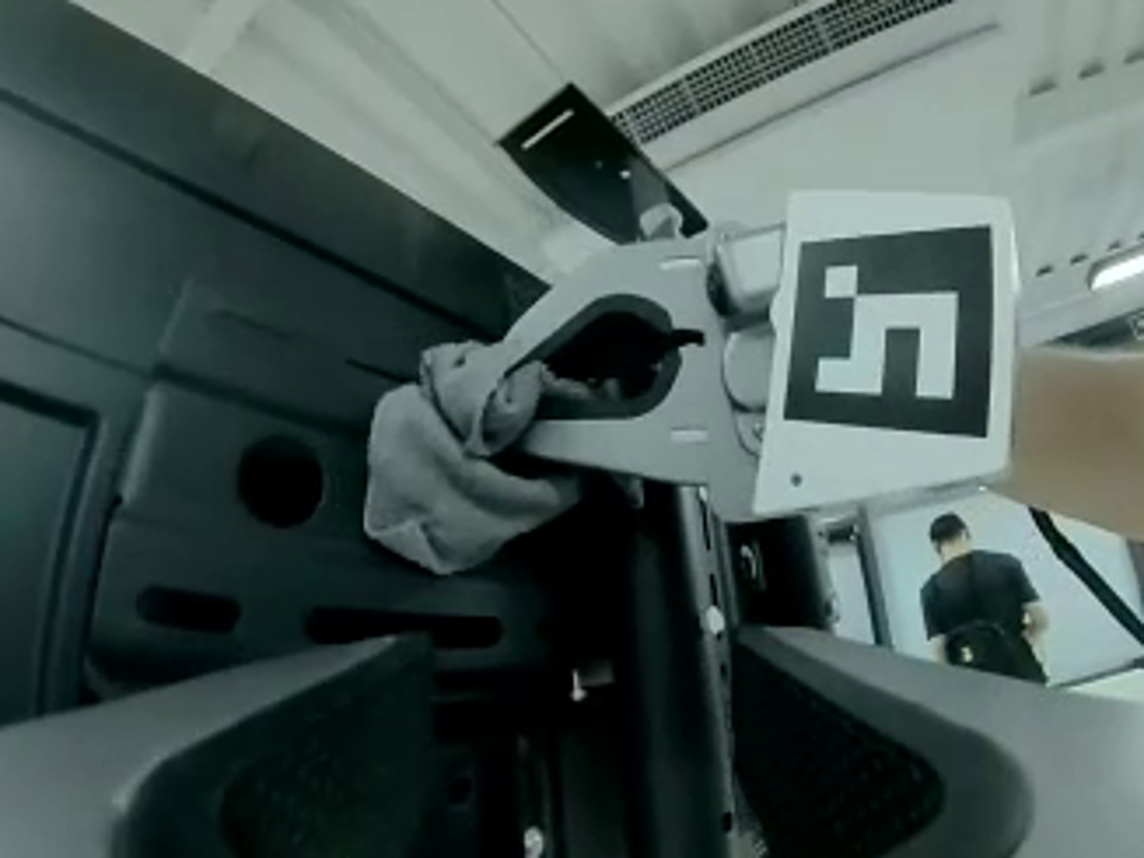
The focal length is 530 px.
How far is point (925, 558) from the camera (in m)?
3.048
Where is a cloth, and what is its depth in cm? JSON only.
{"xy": [446, 478], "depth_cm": 18.4}
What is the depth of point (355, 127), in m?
1.596
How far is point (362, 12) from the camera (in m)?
1.254
